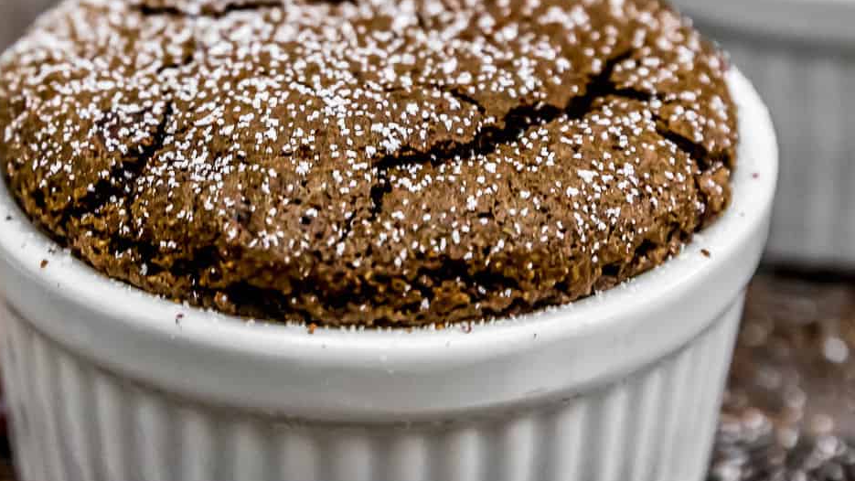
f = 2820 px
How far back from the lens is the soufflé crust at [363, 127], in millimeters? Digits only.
316
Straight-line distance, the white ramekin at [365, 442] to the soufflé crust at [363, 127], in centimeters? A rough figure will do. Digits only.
4
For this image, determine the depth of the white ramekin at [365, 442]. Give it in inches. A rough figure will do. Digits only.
12
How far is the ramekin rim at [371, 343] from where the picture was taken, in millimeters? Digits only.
300
